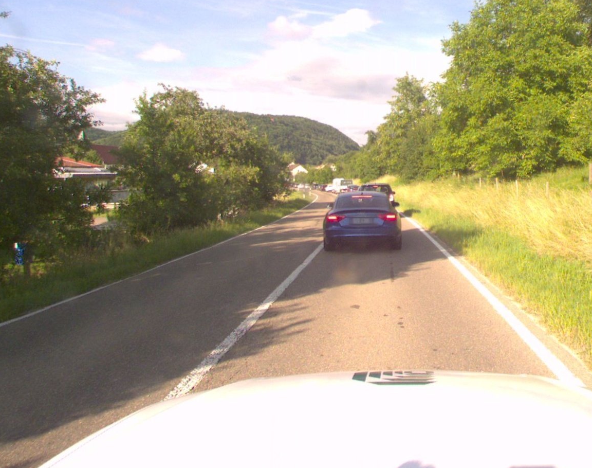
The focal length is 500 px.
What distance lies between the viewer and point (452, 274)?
318 inches

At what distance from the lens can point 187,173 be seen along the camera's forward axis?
62.8 feet

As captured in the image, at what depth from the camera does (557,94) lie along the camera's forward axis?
1035 inches

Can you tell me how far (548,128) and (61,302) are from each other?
80.8ft

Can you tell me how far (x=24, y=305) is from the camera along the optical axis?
24.0ft

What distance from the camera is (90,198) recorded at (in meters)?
11.1

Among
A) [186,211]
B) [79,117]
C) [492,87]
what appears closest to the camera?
[79,117]

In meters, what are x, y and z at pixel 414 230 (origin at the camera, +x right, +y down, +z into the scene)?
(4.03, -0.12, 16.28)

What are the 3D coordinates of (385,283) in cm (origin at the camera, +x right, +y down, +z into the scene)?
(142, 75, 769)

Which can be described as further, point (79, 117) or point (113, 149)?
point (113, 149)

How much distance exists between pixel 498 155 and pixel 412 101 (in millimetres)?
35490

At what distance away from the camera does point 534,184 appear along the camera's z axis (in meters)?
21.3

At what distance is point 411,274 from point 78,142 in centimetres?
821

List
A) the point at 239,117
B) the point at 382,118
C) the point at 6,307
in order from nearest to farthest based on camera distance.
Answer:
the point at 6,307
the point at 239,117
the point at 382,118

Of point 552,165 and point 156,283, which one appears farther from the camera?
point 552,165

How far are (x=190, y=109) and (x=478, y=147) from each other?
1673cm

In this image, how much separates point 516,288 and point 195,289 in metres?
4.64

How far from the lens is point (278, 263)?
10177 mm

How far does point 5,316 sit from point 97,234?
1006 centimetres

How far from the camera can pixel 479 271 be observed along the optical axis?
832 cm

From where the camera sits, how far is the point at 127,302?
24.1 feet

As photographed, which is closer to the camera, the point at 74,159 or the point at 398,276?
the point at 398,276

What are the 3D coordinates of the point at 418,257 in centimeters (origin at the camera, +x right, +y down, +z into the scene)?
(258, 50, 1015)
